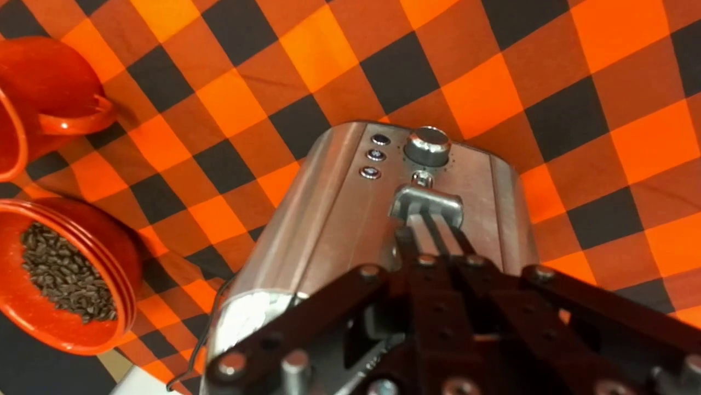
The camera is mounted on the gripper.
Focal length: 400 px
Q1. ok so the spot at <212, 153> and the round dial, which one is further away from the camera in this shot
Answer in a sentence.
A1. The farther one is the spot at <212, 153>.

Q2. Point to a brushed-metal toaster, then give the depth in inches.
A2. <334, 220>, 7.5 inches

